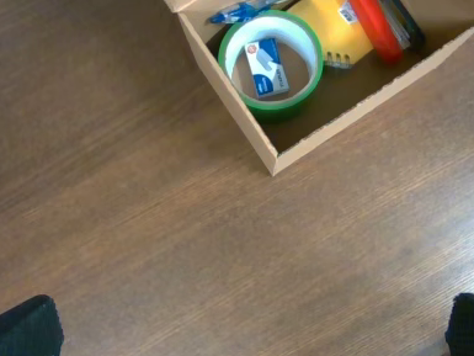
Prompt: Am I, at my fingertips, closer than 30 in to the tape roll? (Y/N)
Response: Y

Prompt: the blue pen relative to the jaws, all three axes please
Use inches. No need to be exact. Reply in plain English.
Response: 0 in left, 2 in up and 11 in forward, gripper frame.

